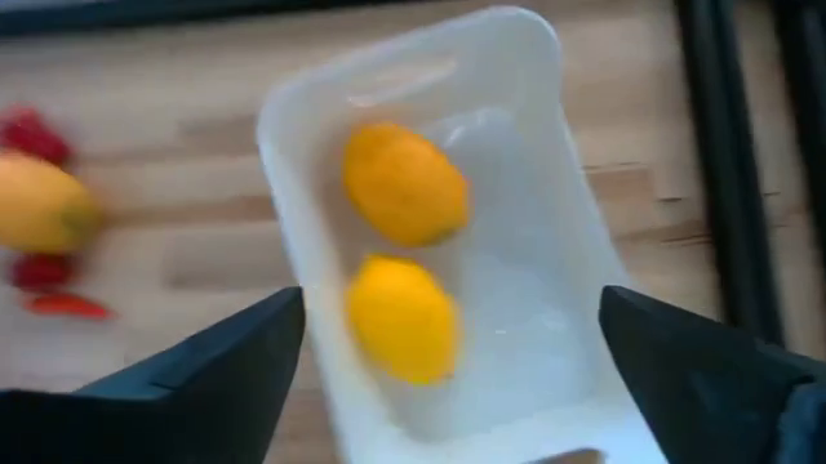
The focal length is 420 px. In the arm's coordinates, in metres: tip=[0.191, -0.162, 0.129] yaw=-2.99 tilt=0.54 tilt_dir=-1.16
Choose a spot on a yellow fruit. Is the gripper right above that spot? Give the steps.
Yellow fruit: pixel (403, 319)
Spot straight below the gripper: (474, 302)
Offset right in the image: about -0.033 m
Offset up in the image: about -0.008 m
Image right, in the arm's axes = (cos(yaw), sin(yaw)) = (cos(-2.99), sin(-2.99)) = (-0.989, -0.151)
Image up, in the arm's axes = (-sin(yaw), cos(yaw)) = (0.151, -0.989)
Move = offset right * image right + offset up * image up = -0.033 * (-0.989, -0.151) + (-0.008) * (0.151, -0.989) = (0.031, 0.013) m
Target = tip + move = (0.191, -0.162) + (0.031, 0.013) = (0.222, -0.149) m
Length of the move = sqrt(0.031^2 + 0.013^2) = 0.034 m
Lined up (within 0.02 m)? 0.034 >= 0.02, so no
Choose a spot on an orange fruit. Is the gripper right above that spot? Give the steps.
Orange fruit: pixel (404, 183)
Spot straight below the gripper: (474, 302)
Offset right in the image: about -0.032 m
Offset up in the image: about 0.057 m
Image right, in the arm's axes = (cos(yaw), sin(yaw)) = (cos(-2.99), sin(-2.99)) = (-0.989, -0.151)
Image up, in the arm's axes = (-sin(yaw), cos(yaw)) = (0.151, -0.989)
Move = offset right * image right + offset up * image up = -0.032 * (-0.989, -0.151) + 0.057 * (0.151, -0.989) = (0.040, -0.052) m
Target = tip + move = (0.191, -0.162) + (0.040, -0.052) = (0.231, -0.214) m
Length of the move = sqrt(0.040^2 + (-0.052)^2) = 0.066 m
Lined up (within 0.02 m)? 0.066 >= 0.02, so no
